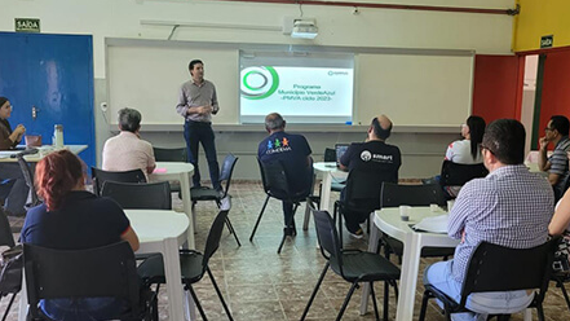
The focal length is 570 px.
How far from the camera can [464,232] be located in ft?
8.25

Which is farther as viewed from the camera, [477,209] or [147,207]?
[147,207]

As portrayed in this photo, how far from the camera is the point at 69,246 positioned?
2290mm

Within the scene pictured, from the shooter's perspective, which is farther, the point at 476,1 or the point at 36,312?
the point at 476,1

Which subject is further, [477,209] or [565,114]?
[565,114]

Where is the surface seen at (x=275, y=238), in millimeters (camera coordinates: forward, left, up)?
(5379, 84, -739)

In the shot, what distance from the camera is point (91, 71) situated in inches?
316

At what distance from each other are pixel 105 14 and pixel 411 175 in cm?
505

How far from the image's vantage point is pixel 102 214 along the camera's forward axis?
7.59 feet

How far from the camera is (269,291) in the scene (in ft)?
13.0

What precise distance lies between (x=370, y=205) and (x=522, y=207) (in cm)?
224

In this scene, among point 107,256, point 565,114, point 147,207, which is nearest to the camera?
point 107,256

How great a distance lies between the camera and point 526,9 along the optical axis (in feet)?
28.0

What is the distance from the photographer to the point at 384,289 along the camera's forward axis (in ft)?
11.9

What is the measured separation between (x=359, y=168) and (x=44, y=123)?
530 cm

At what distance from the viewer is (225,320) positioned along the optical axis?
3.45 m

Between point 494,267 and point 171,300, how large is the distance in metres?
1.47

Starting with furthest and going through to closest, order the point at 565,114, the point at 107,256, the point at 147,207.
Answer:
the point at 565,114, the point at 147,207, the point at 107,256

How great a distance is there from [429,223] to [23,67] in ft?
22.4

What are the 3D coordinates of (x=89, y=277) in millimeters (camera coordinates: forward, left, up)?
(2259, 764, -459)

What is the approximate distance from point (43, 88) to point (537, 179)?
718 centimetres

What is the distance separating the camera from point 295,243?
520cm

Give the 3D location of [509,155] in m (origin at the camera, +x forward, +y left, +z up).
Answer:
(2.39, -0.96, 0.02)
